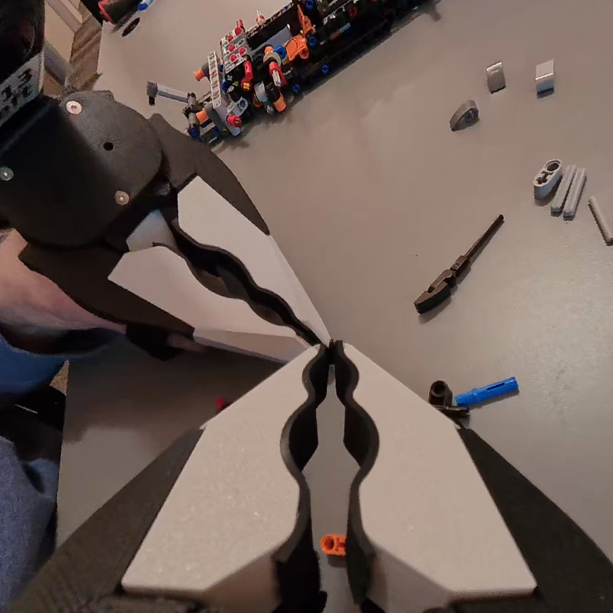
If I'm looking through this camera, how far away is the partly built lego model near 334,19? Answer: Roughly 33.7 cm from the viewpoint.
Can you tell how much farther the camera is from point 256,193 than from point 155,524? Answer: I'd say 25.9 cm.
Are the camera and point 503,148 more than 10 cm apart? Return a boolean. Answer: True
